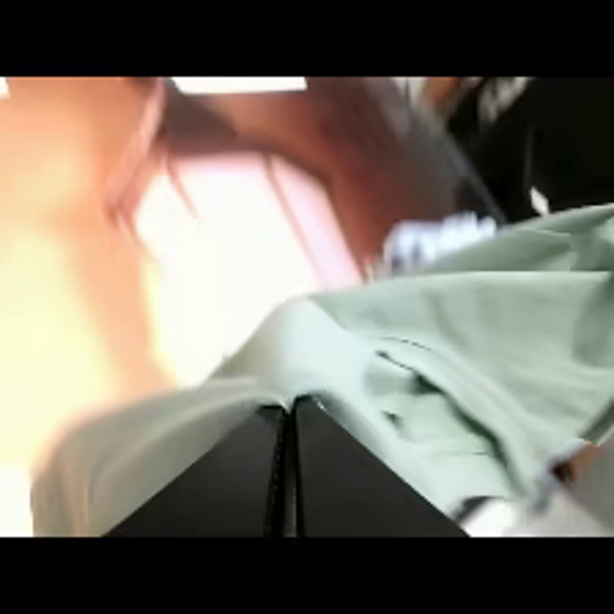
the spot at <28, 445> camera depth (mm) = 547
camera-nearest of the spot at <23, 445> and the spot at <204, 371> = spot at <23, 445>
farther object (the spot at <78, 407> | the spot at <407, 228>) = spot at <407, 228>
est. distance the spot at <407, 228> to the spot at <23, 445> (mm) = 635
depth reading for the spot at <86, 409> (mm) = 588
estimated 3D distance, the spot at <204, 371> to the spot at <78, 407> (mm) = 136
Euclidean the spot at <86, 409>–the spot at <28, 445> (mm) = 59
